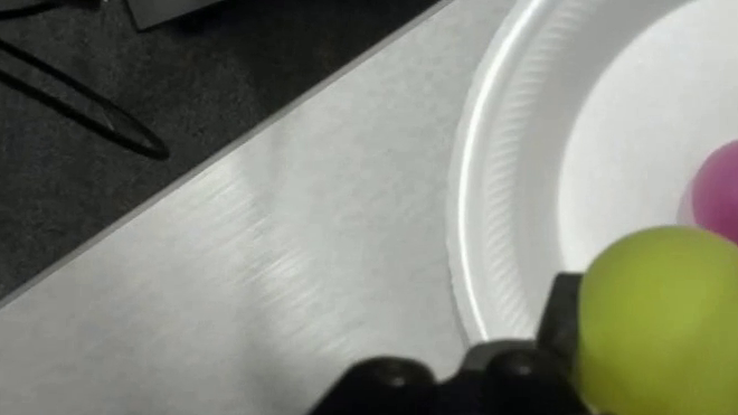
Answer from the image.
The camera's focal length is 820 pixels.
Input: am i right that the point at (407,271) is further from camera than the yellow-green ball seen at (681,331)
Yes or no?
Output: Yes
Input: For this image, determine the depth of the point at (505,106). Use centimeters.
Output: Approximately 26.2 cm
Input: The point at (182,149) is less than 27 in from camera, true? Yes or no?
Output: No
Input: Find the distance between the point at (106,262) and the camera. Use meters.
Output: Approximately 0.310 m
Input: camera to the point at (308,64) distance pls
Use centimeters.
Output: Approximately 106.9 cm
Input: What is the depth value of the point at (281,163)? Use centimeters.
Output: Approximately 29.4 cm
